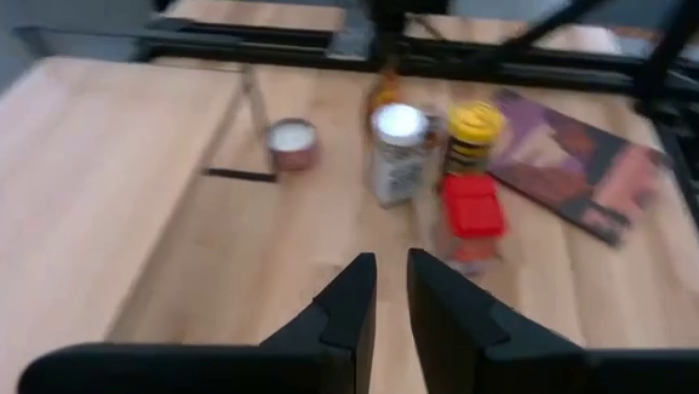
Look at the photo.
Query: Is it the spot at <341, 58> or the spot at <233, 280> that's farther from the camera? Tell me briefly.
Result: Farther: the spot at <341, 58>
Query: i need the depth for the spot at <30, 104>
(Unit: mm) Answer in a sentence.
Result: It's about 328 millimeters away.
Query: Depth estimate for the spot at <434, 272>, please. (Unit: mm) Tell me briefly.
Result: Maybe 89 millimeters.
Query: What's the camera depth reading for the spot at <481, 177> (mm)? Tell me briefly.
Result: 351 millimeters, roughly.
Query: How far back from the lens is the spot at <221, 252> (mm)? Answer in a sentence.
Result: That's 404 millimeters.
